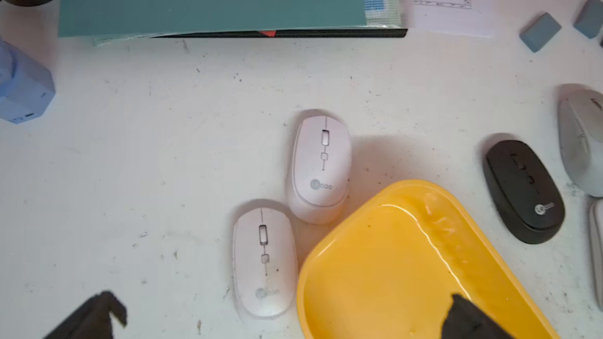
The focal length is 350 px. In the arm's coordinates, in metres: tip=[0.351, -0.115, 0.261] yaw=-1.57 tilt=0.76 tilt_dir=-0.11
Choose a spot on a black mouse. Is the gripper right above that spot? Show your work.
Black mouse: pixel (521, 184)
Going straight down, the gripper lands at: (249, 256)
Error right in the picture ~ 0.272 m
Error up in the picture ~ 0.061 m
Picture right, in the arm's axes = (cos(yaw), sin(yaw)) = (cos(-1.57), sin(-1.57)) = (0.001, -1.000)
Picture up, in the arm's axes = (-sin(yaw), cos(yaw)) = (1.000, 0.001)
Move = error right * picture right + error up * picture up = 0.272 * (0.001, -1.000) + 0.061 * (1.000, 0.001) = (0.061, -0.272) m
Goal = tip + move = (0.351, -0.115) + (0.061, -0.272) = (0.412, -0.387) m
Length of the move = sqrt(0.061**2 + (-0.272)**2) = 0.279 m
Lined up (within 0.02 m)? 0.279 >= 0.02, so no
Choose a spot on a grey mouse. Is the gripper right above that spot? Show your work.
Grey mouse: pixel (597, 134)
Going straight down, the gripper lands at: (249, 256)
Error right in the picture ~ 0.360 m
Error up in the picture ~ 0.109 m
Picture right, in the arm's axes = (cos(yaw), sin(yaw)) = (cos(-1.57), sin(-1.57)) = (0.001, -1.000)
Picture up, in the arm's axes = (-sin(yaw), cos(yaw)) = (1.000, 0.001)
Move = error right * picture right + error up * picture up = 0.360 * (0.001, -1.000) + 0.109 * (1.000, 0.001) = (0.109, -0.360) m
Goal = tip + move = (0.351, -0.115) + (0.109, -0.360) = (0.460, -0.475) m
Length of the move = sqrt(0.109**2 + (-0.360)**2) = 0.376 m
Lined up (within 0.02 m)? 0.376 >= 0.02, so no
